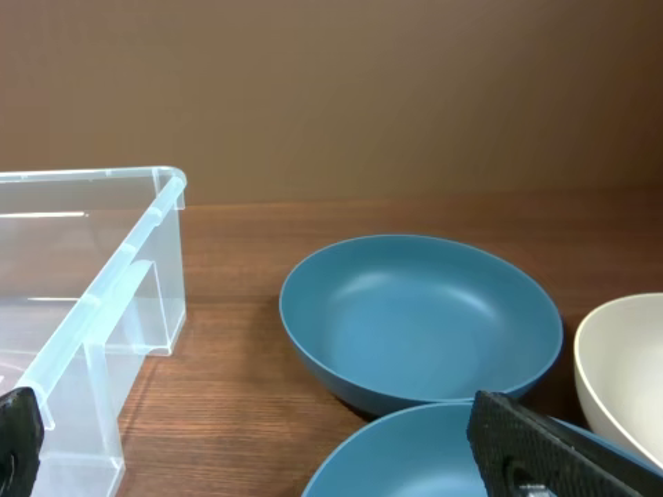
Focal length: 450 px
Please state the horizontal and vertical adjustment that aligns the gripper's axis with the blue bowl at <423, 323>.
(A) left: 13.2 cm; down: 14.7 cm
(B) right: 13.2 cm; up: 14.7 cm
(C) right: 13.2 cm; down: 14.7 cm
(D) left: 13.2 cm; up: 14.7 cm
C
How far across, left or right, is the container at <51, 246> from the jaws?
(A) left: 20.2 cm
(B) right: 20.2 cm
A
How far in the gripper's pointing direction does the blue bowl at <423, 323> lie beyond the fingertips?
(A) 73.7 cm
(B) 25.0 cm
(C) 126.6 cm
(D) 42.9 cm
B
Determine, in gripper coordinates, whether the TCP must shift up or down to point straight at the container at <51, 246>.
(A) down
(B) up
A
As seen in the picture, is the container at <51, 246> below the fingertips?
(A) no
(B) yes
A
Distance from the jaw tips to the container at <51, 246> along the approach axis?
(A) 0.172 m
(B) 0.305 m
B
